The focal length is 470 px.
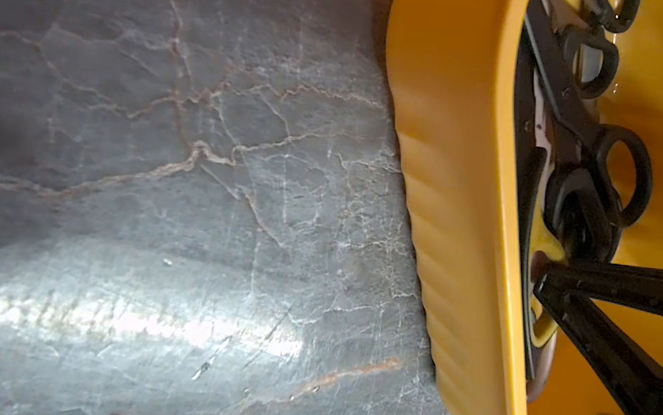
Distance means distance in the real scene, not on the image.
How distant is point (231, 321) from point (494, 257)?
9.1cm

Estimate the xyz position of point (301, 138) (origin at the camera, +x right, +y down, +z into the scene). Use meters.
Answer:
(-0.010, -0.022, 0.159)

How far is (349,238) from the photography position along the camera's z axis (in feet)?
0.60

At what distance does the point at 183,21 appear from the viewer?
12.9cm

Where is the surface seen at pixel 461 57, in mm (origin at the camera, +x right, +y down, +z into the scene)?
(34, -36, 116)

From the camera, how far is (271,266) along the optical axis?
0.557 feet

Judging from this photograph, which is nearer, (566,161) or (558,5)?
(558,5)

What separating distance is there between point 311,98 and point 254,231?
0.05 metres

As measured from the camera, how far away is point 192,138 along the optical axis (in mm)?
141

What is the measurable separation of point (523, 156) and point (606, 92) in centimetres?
8.0

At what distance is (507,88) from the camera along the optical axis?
108mm

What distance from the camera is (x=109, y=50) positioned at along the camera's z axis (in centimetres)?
12.3

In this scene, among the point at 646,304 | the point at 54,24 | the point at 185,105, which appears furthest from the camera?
the point at 646,304

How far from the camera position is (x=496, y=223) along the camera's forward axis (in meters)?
0.12

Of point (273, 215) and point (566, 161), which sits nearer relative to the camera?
point (273, 215)

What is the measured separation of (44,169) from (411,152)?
110 millimetres

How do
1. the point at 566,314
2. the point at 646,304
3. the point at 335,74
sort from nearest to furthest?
the point at 335,74, the point at 646,304, the point at 566,314

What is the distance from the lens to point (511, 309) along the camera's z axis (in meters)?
0.14

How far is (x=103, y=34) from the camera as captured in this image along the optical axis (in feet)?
0.40

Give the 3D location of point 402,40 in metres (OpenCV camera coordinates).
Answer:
(0.023, -0.050, 0.145)

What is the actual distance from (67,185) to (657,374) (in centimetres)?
22.4

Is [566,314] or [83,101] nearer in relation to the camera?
[83,101]
